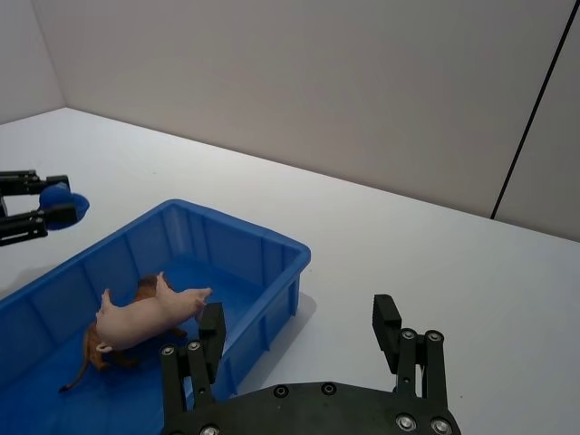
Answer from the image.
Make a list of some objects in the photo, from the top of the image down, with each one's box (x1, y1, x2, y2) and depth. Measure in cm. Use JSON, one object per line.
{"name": "blue plastic bin", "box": [0, 200, 310, 435], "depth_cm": 37.2}
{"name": "pink pig figurine", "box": [96, 272, 212, 353], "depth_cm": 27.6}
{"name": "brown animal figurine", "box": [59, 276, 187, 392], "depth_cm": 32.9}

